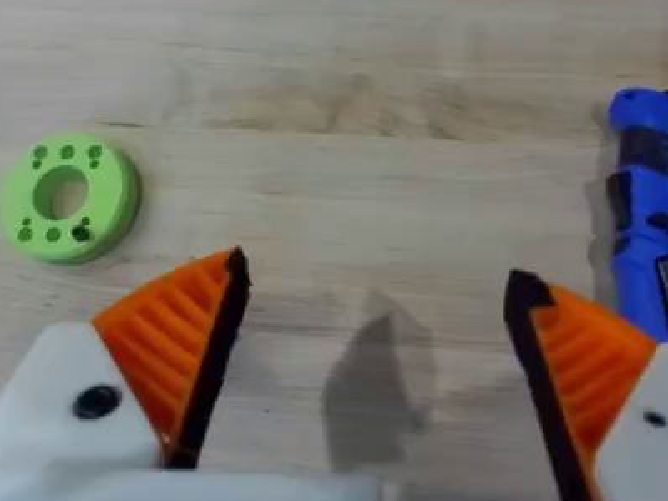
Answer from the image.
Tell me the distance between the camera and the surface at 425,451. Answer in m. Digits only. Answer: 0.352
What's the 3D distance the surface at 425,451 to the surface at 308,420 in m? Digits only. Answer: 0.071
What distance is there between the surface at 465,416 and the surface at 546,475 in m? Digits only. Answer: 0.054
